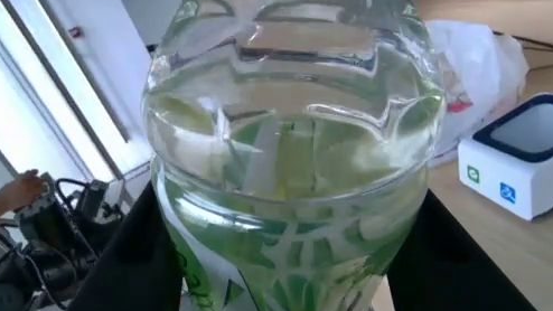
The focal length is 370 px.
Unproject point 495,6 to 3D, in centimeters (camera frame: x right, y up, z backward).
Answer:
(41.8, 28.6, -73.1)

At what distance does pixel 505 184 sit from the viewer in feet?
1.197

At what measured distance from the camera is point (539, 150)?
13.71 inches

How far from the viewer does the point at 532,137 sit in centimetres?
36.7

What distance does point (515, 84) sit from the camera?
0.501 meters

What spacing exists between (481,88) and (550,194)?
0.253 meters

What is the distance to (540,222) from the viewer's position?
354mm

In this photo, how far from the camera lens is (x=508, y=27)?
0.726m

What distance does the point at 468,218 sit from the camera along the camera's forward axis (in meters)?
0.393

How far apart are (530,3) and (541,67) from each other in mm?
140

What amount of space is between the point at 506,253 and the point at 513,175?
0.236 ft

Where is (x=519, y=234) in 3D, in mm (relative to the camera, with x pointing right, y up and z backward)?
(226, -74, -352)

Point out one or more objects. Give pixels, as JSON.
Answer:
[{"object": "bottle", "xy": [288, 177]}]

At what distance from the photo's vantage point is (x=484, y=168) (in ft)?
1.268
